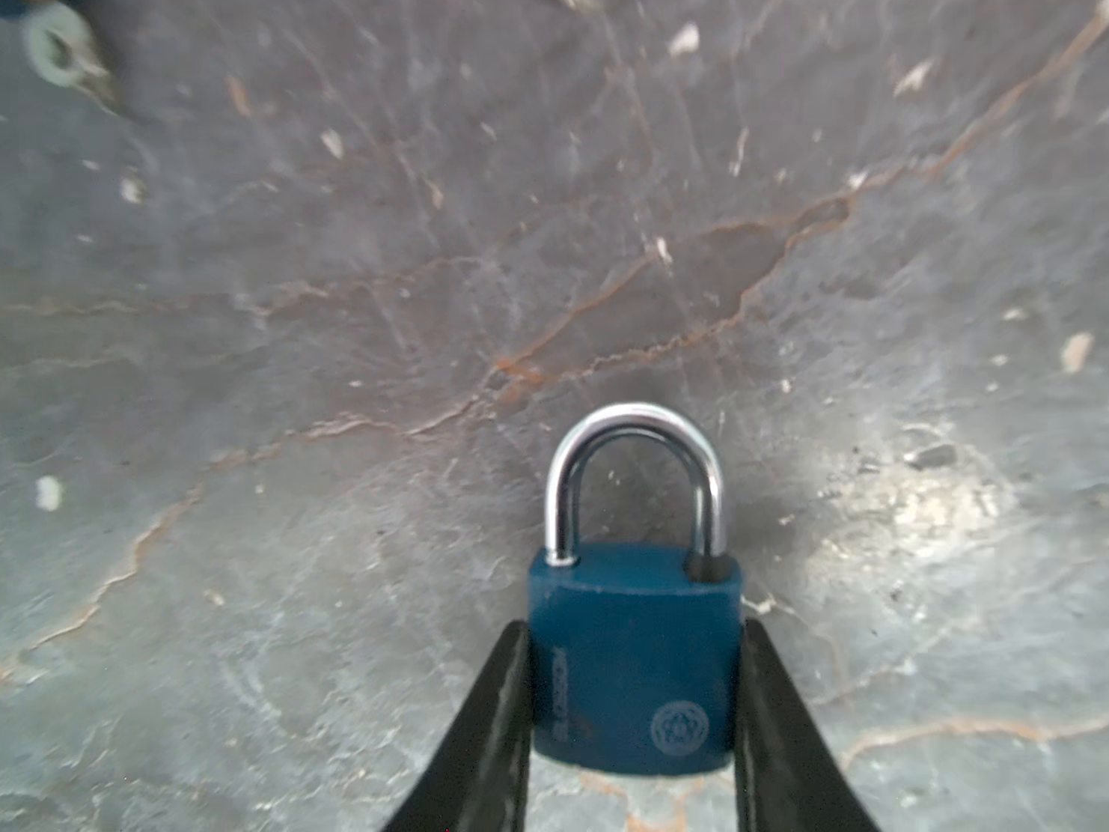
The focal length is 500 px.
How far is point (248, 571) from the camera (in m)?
0.117
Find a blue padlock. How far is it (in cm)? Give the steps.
Location: (634, 621)
Edge pixels: (528, 587), (741, 590)
Size in the image = √((741 − 528)² + (590 − 587)²) = 213 px
True size ≈ 3.7 cm
Distance from the camera = focal length × true size / size in the image = 500 × 3.7 / 213 = 8.7 cm
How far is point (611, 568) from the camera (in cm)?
9.0
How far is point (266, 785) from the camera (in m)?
0.125
